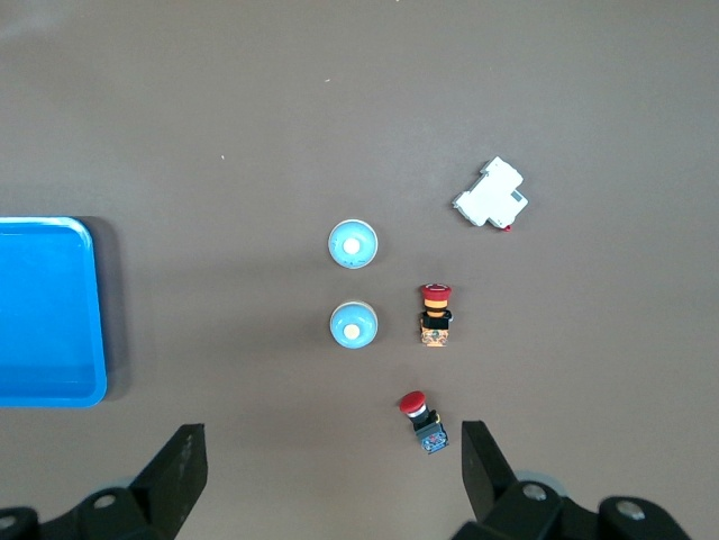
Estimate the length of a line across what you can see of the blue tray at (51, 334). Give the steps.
Actual size ≈ 26.2 cm
Edge pixels: (53, 217), (53, 406)
Size in the image = 406 − 217 = 189 px
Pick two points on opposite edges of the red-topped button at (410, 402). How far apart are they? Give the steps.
Actual size ≈ 3.6 cm
Edge pixels: (400, 408), (424, 396)
Size in the image = √((424 − 400)² + (408 − 396)²) = 27 px
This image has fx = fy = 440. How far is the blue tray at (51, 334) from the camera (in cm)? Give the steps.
Depth = focal length × actual size / size in the image = 440 × 26.2 / 189 = 61.0 cm
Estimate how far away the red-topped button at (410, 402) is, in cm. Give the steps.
Depth = focal length × actual size / size in the image = 440 × 3.6 / 27 = 58.7 cm
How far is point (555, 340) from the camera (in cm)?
58.1
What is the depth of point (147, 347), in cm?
61.3
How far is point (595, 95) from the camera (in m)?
0.532
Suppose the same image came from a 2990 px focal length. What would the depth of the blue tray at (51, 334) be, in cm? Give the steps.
Depth = focal length × actual size / size in the image = 2990 × 26.2 / 189 = 414.5 cm
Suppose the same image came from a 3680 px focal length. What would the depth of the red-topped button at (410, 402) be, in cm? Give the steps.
Depth = focal length × actual size / size in the image = 3680 × 3.6 / 27 = 490.7 cm
